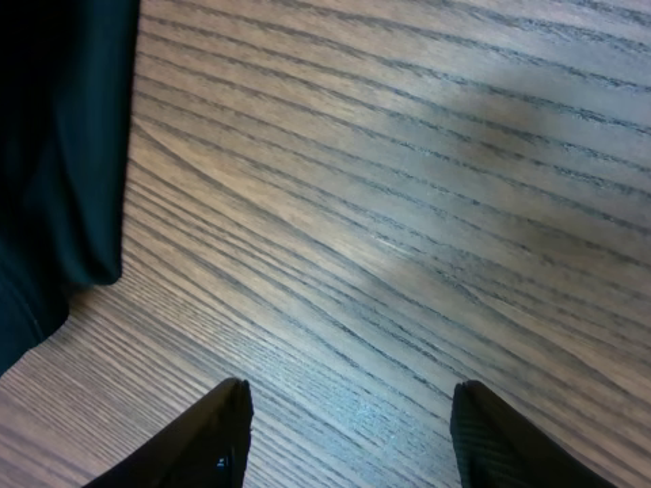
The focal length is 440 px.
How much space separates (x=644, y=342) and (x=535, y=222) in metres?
0.047

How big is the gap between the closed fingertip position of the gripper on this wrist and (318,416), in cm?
8.0

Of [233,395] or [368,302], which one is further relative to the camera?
[368,302]

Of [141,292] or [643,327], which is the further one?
[141,292]

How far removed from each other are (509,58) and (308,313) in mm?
105

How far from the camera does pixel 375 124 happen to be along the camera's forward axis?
0.455ft

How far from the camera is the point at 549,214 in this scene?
0.411 ft

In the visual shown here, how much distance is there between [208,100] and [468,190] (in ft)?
0.314

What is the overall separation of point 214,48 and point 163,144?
4.1cm

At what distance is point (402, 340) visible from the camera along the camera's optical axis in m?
0.149

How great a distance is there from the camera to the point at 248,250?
16.4cm

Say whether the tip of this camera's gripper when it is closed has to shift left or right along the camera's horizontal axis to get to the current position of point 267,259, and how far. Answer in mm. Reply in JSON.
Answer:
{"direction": "left", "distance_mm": 26}

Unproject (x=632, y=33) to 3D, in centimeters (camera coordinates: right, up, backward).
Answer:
(8.1, 5.5, -11.0)

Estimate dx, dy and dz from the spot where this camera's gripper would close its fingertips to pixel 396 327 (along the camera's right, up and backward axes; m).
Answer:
(0.019, 0.006, -0.054)

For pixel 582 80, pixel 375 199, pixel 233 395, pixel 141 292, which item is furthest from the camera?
pixel 141 292

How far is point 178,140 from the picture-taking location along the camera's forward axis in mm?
166

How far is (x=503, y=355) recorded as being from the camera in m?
0.138

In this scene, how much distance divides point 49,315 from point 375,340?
142mm

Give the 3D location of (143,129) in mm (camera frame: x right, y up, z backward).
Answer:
(-69, 44, -171)

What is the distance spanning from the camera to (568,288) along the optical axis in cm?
12.7

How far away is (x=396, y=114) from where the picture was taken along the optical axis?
136mm

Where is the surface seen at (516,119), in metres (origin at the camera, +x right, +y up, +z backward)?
(0.055, 0.036, -0.124)

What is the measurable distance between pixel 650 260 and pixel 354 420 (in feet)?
0.361

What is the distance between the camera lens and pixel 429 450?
15.4 cm

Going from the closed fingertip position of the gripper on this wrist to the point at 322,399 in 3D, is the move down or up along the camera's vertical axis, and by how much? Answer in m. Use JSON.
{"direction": "down", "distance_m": 0.024}

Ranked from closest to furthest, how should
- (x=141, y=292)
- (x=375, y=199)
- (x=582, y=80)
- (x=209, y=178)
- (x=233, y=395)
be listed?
1. (x=233, y=395)
2. (x=582, y=80)
3. (x=375, y=199)
4. (x=209, y=178)
5. (x=141, y=292)
